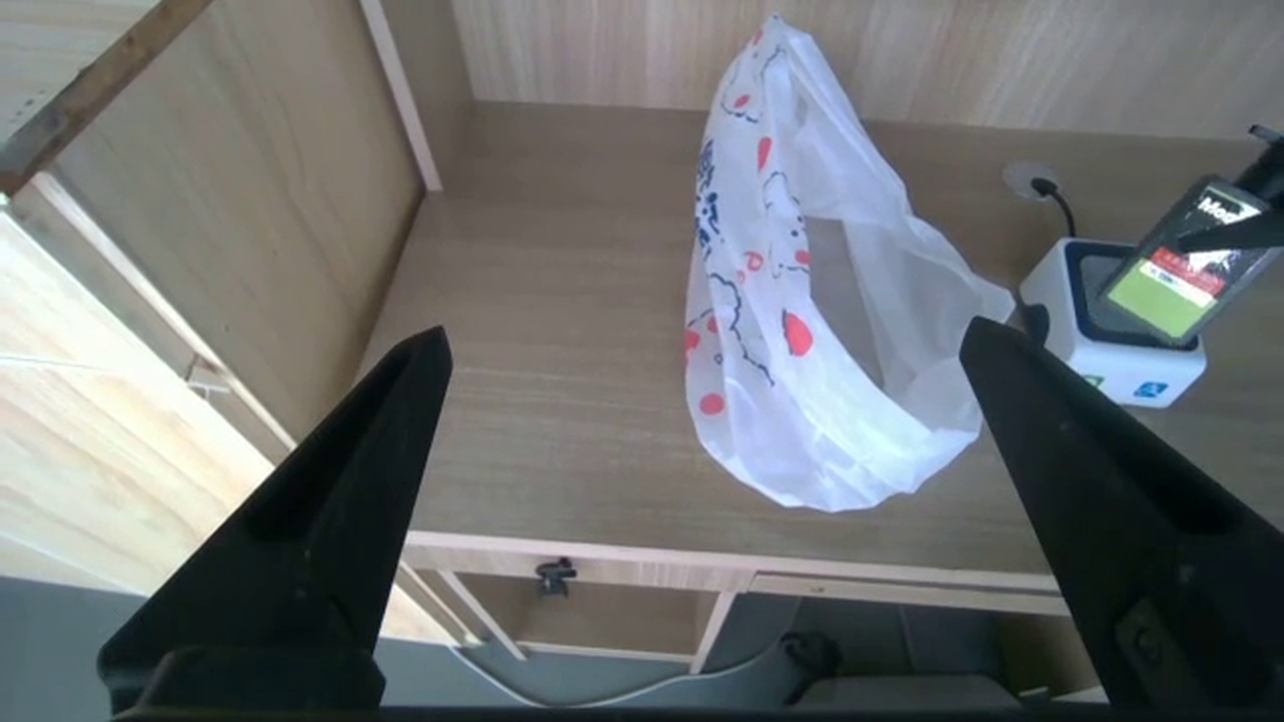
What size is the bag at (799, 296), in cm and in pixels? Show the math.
Physical size ~ 27.0 cm
Edge pixels: (699, 167), (936, 473)
Size in pixels = sqrt((936 - 699)**2 + (473 - 167)**2) = 387 px
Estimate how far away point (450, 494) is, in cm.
45.0
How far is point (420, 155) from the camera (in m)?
0.578
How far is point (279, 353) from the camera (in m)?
0.443
